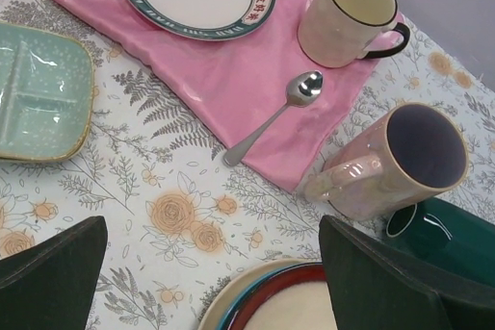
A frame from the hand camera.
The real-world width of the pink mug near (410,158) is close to 8cm.
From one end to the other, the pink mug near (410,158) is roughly 13cm.
